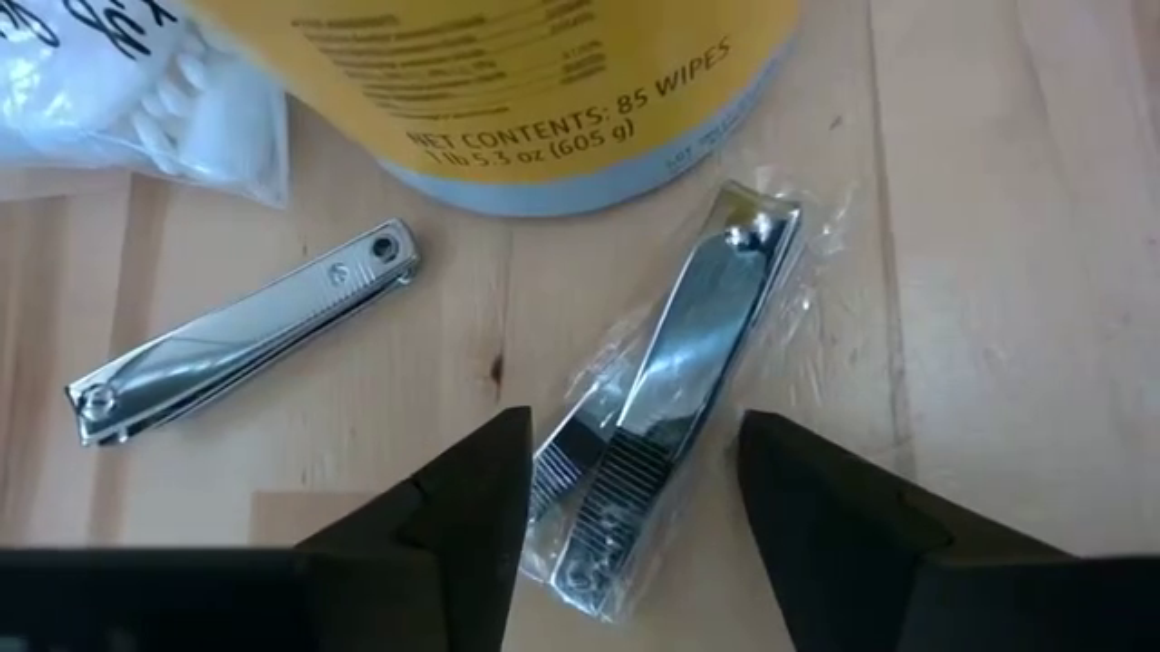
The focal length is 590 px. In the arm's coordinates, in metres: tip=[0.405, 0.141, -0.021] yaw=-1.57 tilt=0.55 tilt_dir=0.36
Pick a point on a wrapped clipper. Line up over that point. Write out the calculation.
Wrapped clipper: at (662, 408)
Where the gripper would land: (636, 428)
Offset right in the picture ≈ 0.005 m
Offset up in the picture ≈ 0.004 m
Picture right, in the arm's axes = (cos(yaw), sin(yaw)) = (cos(-1.57), sin(-1.57)) = (0.001, -1.000)
Picture up, in the arm's axes = (-sin(yaw), cos(yaw)) = (1.000, 0.001)
Move = offset right · picture right + offset up · picture up = 0.005 · (0.001, -1.000) + 0.004 · (1.000, 0.001) = (0.004, -0.005) m
Goal = tip + move = (0.405, 0.141) + (0.004, -0.005) = (0.409, 0.136) m
Length of the move = √(0.004² + (-0.005)²) = 0.006 m
Lined up already (within 0.02 m)? 0.006 < 0.02, so yes
